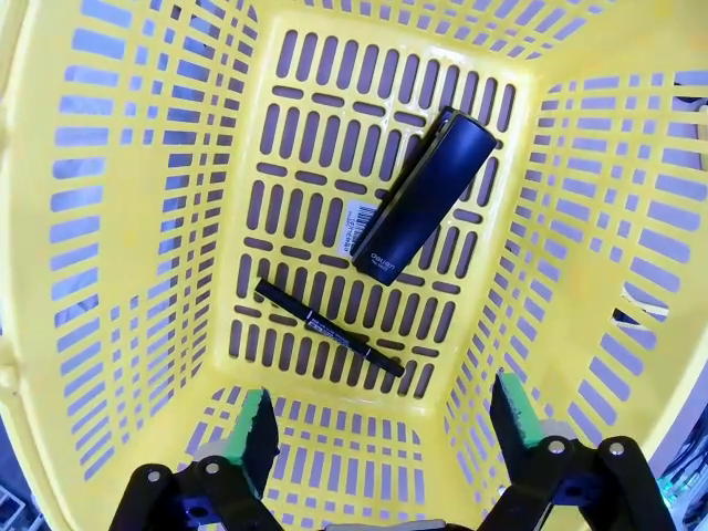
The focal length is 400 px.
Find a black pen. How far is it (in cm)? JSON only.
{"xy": [329, 328], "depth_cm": 28.3}
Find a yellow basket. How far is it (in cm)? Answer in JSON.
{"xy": [133, 221], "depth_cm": 16.6}
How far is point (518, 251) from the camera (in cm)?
24.0
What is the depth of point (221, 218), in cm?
26.2
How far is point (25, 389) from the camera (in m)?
0.11
